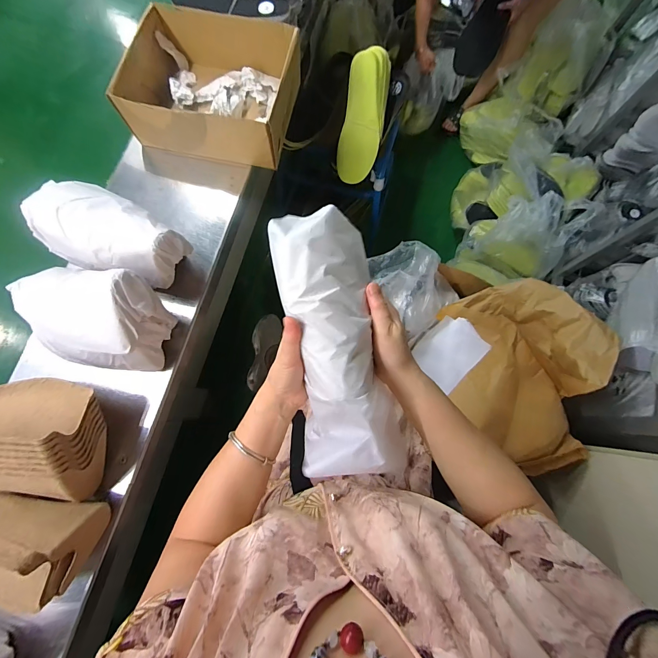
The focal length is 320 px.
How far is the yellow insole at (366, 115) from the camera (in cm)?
83.8
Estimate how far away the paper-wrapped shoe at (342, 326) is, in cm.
36.6
